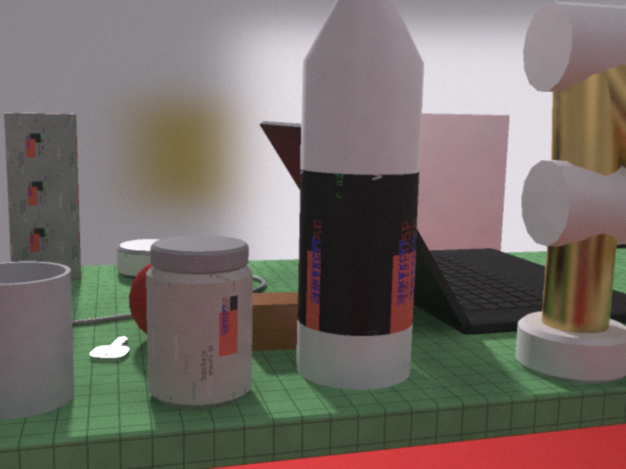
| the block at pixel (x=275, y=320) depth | 60 cm |
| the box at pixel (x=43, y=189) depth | 81 cm |
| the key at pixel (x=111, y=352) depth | 58 cm |
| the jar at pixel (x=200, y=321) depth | 46 cm |
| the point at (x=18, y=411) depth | 46 cm |
